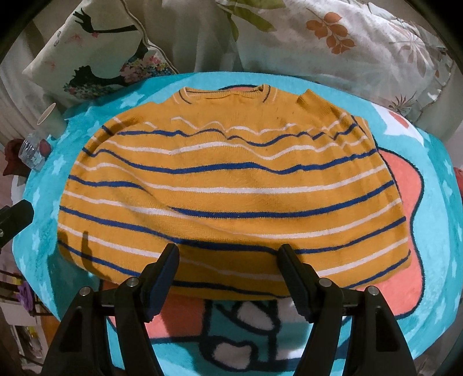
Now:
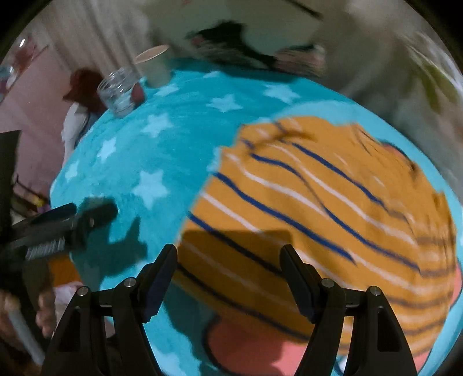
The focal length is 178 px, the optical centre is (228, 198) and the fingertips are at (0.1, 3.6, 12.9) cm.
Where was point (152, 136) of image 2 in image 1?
[56, 175]
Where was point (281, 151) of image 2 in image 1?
[105, 143]
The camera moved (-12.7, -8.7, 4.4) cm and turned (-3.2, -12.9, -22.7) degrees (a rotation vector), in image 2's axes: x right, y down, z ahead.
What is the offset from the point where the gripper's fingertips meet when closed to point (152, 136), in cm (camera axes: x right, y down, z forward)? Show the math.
Match in image 1: (56, 175)
Lens distortion: too large to triangulate
Depth ≈ 25.0 cm
Right of the camera ≈ -12.0 cm
Down from the camera ≈ -9.8 cm
Offset = (right, down, depth) - fingertips = (-12.0, -9.8, 25.0) - (0.1, 3.6, 12.9) = (-12.1, -13.4, 12.1) cm
Between the fingers? no
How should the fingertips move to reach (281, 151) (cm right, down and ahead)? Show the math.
Match in image 1: (105, 143)
Lens distortion: too large to triangulate
Depth ≈ 16.2 cm
Right of the camera ≈ 5.1 cm
Down from the camera ≈ -4.6 cm
Offset = (right, down, depth) - fingertips = (5.1, -4.6, 16.2) - (0.1, 3.6, 12.9) = (5.0, -8.2, 3.3) cm
Between the fingers? no
